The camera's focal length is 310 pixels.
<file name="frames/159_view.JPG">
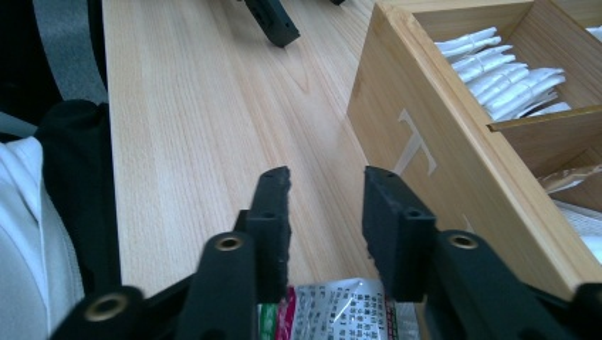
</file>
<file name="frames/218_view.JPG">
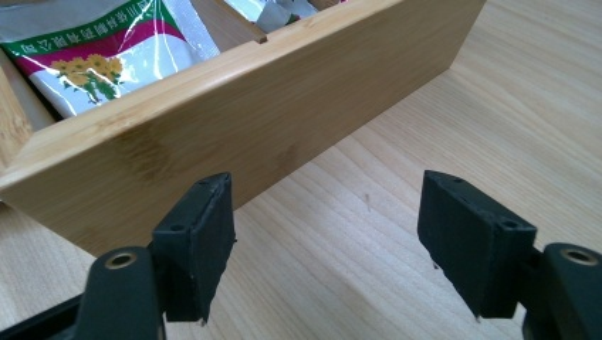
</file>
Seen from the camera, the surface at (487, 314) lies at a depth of 7 cm.
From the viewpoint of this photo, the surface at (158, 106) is 8 cm away.
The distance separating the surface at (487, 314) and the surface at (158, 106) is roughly 9 cm.
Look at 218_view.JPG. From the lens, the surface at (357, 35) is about 12 cm away.
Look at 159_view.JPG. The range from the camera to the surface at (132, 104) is 20 cm.
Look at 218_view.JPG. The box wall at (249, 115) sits 11 cm from the camera.
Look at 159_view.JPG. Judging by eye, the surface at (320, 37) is 24 cm from the camera.
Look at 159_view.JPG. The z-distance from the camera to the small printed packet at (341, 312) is 13 cm.
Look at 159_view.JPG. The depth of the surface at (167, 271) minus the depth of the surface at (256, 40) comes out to -9 cm.
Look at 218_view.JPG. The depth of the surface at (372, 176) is 16 cm.
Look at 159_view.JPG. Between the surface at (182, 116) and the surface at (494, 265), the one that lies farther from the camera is the surface at (182, 116).
